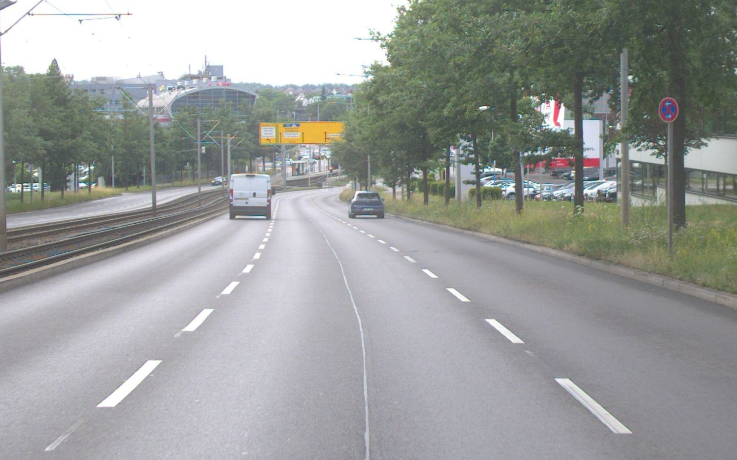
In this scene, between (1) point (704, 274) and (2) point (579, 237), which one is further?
(2) point (579, 237)

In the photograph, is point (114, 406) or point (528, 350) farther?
point (528, 350)

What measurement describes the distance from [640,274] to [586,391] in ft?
53.2

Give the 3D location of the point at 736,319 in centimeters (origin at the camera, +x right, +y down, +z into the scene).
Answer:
(429, 103, 1946)

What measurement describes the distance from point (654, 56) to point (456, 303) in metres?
13.6

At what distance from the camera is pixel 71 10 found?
42209 millimetres

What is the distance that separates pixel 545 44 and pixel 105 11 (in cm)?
1517

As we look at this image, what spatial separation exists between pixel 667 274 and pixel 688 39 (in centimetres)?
737

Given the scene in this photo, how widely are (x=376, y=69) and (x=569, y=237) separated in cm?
3993

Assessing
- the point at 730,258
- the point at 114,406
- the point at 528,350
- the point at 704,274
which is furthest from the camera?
the point at 730,258

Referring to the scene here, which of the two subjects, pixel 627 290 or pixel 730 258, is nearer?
pixel 627 290

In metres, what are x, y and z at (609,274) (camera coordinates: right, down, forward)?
(4.16, 0.76, 28.84)

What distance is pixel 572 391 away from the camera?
12.4 meters

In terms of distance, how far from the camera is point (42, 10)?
1656 inches

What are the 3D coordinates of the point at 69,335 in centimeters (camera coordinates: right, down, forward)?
(-297, 103, 1657)

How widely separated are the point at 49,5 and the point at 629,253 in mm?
17934

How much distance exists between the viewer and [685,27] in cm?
3050

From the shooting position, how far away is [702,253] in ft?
83.6

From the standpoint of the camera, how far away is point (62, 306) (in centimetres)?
2001

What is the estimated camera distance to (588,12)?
32.6m

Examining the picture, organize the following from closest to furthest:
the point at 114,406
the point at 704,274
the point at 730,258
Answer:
the point at 114,406, the point at 704,274, the point at 730,258

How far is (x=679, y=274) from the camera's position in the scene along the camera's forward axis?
26.2 m

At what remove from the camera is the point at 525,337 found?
16.9 meters
